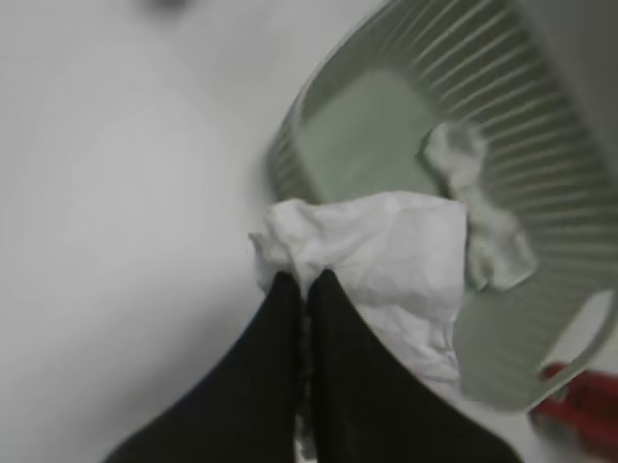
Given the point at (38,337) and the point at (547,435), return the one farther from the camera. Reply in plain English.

the point at (547,435)

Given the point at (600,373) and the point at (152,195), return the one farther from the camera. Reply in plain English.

the point at (600,373)

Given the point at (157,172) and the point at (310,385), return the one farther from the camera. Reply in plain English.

the point at (157,172)

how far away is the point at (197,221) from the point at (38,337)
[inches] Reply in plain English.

Looks like 4.1 inches.

